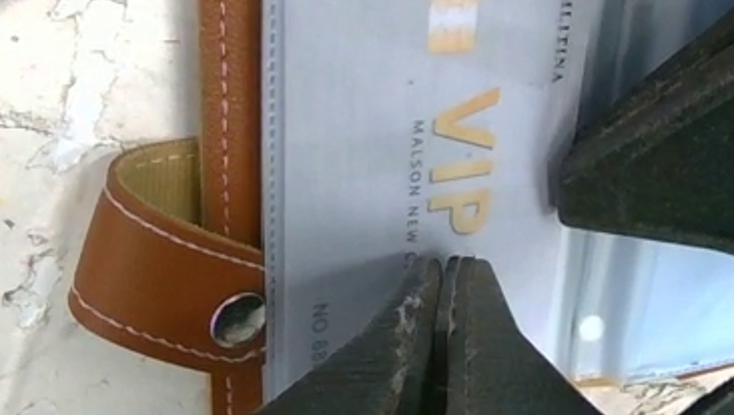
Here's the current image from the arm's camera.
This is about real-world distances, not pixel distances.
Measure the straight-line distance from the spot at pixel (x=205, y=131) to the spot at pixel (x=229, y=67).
1.1 centimeters

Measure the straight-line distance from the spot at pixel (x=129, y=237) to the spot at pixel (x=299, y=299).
2.9 centimeters

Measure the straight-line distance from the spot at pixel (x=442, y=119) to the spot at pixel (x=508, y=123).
1.3 centimeters

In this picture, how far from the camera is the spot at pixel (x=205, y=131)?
13.4 centimeters

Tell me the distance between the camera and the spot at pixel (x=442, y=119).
14.1 centimeters

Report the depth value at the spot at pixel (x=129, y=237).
13.2 centimeters

